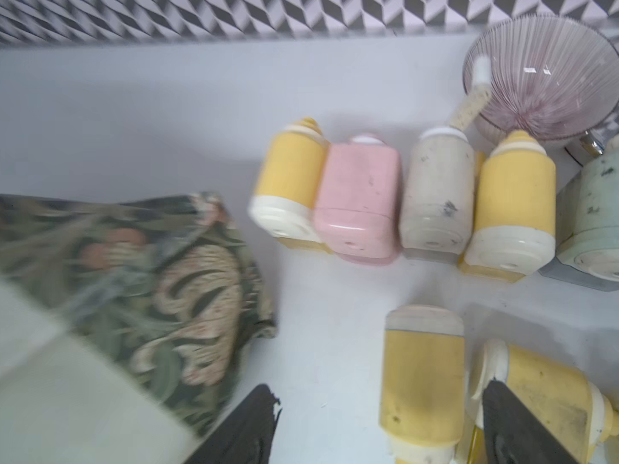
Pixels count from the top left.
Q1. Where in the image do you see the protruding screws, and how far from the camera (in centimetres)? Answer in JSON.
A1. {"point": null, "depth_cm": null}

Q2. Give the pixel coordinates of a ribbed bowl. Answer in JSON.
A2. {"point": [552, 67]}

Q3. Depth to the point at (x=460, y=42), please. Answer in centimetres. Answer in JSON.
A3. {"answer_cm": 30.8}

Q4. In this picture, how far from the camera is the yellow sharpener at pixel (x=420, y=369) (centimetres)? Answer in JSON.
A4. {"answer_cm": 15.1}

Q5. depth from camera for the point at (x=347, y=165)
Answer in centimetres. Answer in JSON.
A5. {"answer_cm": 19.5}

